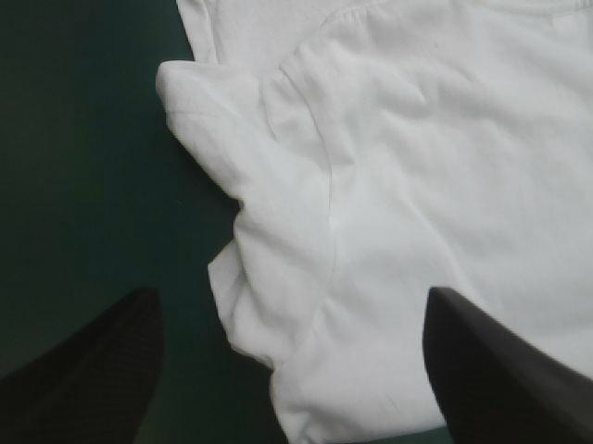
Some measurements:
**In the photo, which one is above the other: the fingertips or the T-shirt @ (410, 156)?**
the T-shirt @ (410, 156)

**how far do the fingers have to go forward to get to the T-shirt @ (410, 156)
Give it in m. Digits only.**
0.162

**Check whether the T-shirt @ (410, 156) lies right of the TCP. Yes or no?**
yes

